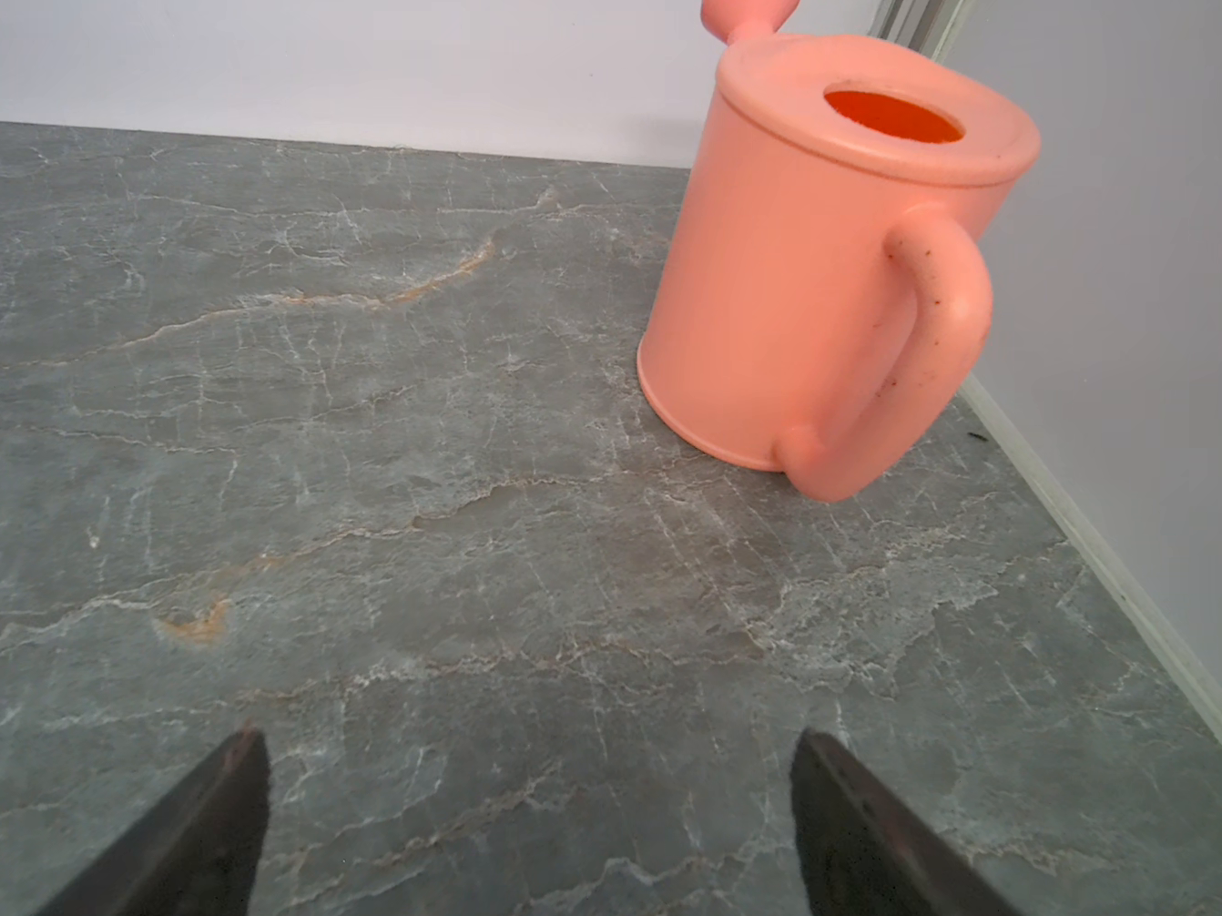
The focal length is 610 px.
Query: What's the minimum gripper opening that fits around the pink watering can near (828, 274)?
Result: Around 4 inches, I'd say.
